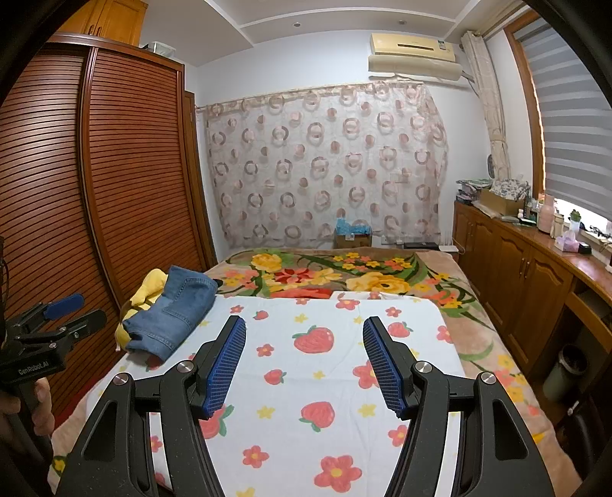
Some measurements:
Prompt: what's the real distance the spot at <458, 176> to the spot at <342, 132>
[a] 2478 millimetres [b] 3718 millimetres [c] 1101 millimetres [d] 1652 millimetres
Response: [c] 1101 millimetres

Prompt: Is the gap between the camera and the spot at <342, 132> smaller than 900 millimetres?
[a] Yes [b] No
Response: [b] No

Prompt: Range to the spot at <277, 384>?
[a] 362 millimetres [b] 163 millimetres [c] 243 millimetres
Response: [a] 362 millimetres

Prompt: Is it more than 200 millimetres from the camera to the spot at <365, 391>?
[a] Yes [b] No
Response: [a] Yes

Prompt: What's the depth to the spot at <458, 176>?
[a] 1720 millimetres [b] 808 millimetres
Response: [a] 1720 millimetres

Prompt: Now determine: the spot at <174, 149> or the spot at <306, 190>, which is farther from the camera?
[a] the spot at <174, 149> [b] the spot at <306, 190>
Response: [b] the spot at <306, 190>

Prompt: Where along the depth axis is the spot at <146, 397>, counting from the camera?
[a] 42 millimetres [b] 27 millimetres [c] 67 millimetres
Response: [c] 67 millimetres

